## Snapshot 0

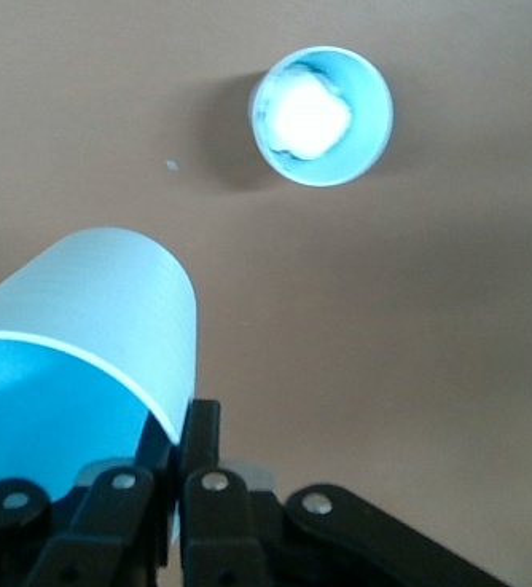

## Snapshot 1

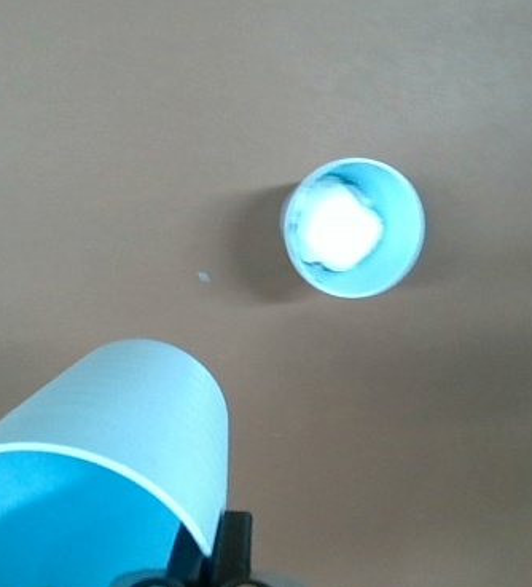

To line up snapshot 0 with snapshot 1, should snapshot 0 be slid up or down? down
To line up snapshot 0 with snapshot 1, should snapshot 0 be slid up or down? down
